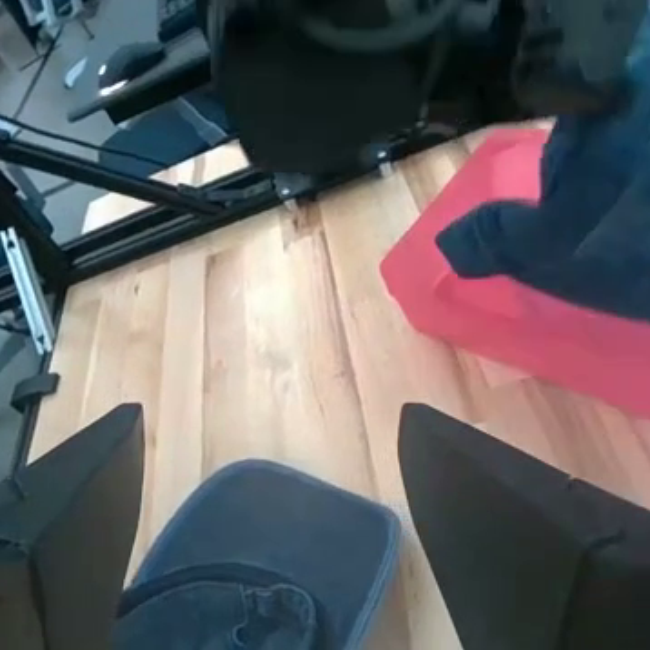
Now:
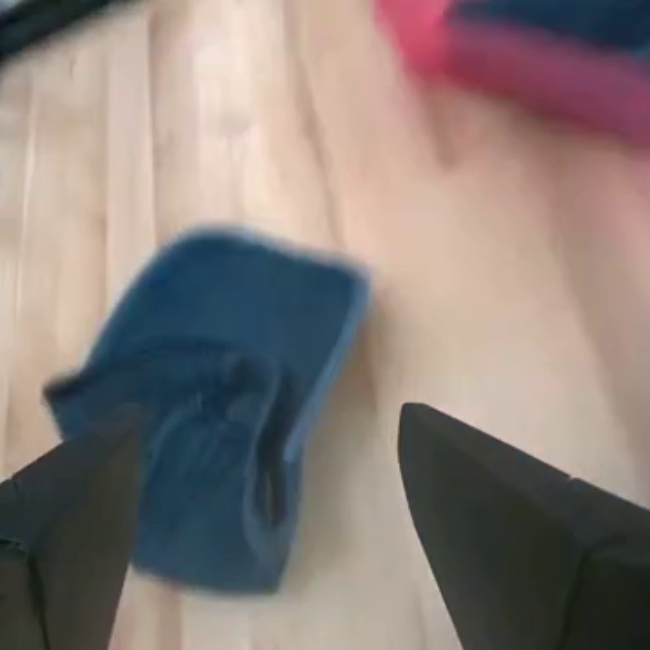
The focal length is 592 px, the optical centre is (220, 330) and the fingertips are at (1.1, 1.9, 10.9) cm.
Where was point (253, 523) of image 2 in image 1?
out of view
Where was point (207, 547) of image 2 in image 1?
out of view
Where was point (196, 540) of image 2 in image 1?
out of view
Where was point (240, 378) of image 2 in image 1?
[277, 611]
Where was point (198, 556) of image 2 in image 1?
out of view
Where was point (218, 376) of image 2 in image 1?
[256, 607]
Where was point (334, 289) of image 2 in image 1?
[371, 523]
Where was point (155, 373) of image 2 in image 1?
[196, 603]
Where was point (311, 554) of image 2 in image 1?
out of view
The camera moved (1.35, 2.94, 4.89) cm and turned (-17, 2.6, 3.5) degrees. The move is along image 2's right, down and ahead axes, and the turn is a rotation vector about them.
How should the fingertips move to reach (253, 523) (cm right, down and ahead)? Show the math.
Match in image 1: out of view, so can't triangulate
Depth ≈ 27.9 cm
Right of the camera = (x − centre x) × depth / focal length = (253 − 220) × 27.9 / 592 = 1.6 cm
Down from the camera = (y − centre y) × depth / focal length = (523 − 330) × 27.9 / 592 = 9.1 cm
From the fingertips = (right, down, depth) − fingertips = (1.6, 9.1, 27.9) − (1.1, 1.9, 10.9) = (0.5, 7.2, 17.0) cm
Is that point where the fingertips would close? no
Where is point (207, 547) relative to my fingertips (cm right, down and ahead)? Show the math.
Match in image 1: out of view, so can't triangulate
Depth ≈ 32.6 cm
Right of the camera = (x − centre x) × depth / focal length = (207 − 220) × 32.6 / 592 = -0.7 cm
Down from the camera = (y − centre y) × depth / focal length = (547 − 330) × 32.6 / 592 = 11.9 cm
From the fingertips = (right, down, depth) − fingertips = (-0.7, 11.9, 32.6) − (1.1, 1.9, 10.9) = (-1.8, 10.0, 21.7) cm
Is that point where the fingertips would close? no
